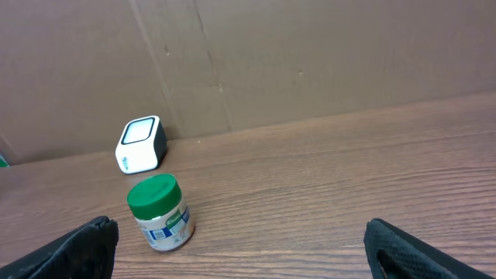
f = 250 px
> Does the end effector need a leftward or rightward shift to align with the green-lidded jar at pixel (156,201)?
left
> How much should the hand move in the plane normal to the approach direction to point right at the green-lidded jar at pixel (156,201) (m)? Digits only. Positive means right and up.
[-0.109, -0.123]
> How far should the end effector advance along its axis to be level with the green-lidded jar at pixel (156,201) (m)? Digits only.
0.171
